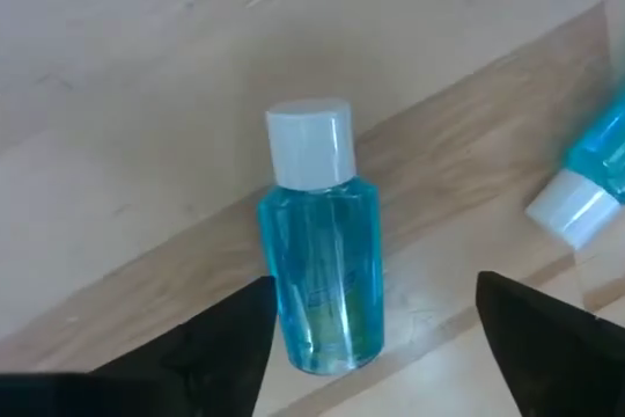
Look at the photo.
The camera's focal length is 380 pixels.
Prompt: Operator question: how far should I jog the arm left/right and up/down to center on the white cap at [309, 123]?
Response: 0.019 metres left / 0.044 metres up

Prompt: how far away is the white cap at [309, 123] from the camera in this shot
Response: 0.094 metres

